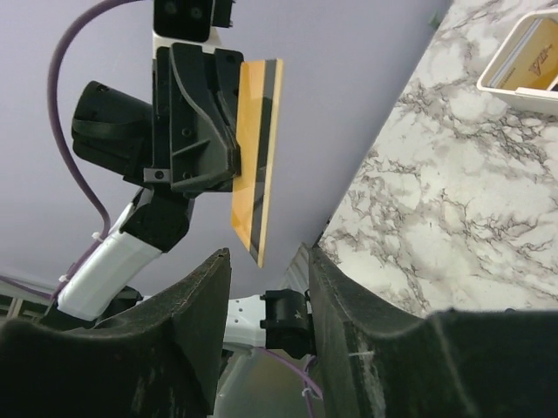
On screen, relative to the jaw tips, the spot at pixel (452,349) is lower.
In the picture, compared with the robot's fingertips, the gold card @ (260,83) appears higher.
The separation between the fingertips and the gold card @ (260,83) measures 0.072 m.
